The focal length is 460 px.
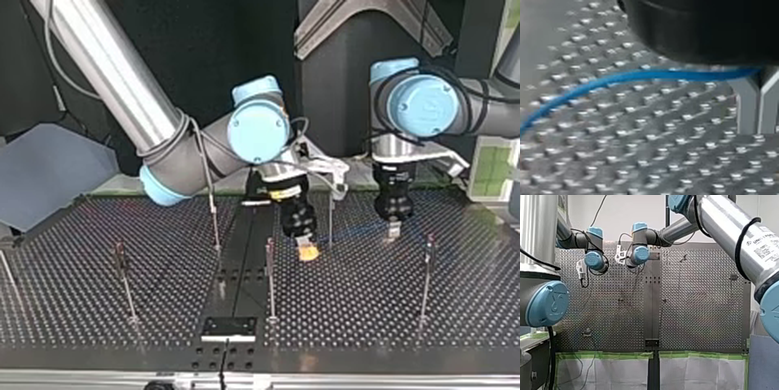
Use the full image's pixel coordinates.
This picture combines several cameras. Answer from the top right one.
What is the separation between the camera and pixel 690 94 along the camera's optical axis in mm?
331

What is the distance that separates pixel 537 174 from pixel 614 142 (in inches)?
1.97

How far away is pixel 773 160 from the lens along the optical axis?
0.289 m

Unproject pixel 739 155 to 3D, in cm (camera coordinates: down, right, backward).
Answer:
(3.8, 5.8, -29.5)

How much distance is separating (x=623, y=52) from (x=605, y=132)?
72 millimetres

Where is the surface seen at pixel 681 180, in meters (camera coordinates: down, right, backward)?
(0.051, 0.020, -0.289)

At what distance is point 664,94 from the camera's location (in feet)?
1.091

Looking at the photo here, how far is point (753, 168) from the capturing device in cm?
28.9

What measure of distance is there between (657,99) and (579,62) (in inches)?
2.66

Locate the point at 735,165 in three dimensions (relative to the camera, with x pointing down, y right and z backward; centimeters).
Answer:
(4.3, 5.4, -29.1)

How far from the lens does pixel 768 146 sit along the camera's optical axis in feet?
0.971

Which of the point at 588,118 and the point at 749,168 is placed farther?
the point at 588,118

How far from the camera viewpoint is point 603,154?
1.009 feet

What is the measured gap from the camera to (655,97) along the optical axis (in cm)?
33.2

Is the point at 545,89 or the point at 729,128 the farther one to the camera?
the point at 545,89

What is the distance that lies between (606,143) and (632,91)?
0.147ft

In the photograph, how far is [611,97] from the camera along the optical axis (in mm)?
332

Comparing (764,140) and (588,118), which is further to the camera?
(588,118)

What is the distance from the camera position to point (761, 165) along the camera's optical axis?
0.947 feet

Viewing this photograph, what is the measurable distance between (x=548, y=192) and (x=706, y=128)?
0.347ft

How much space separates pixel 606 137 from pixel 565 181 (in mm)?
38
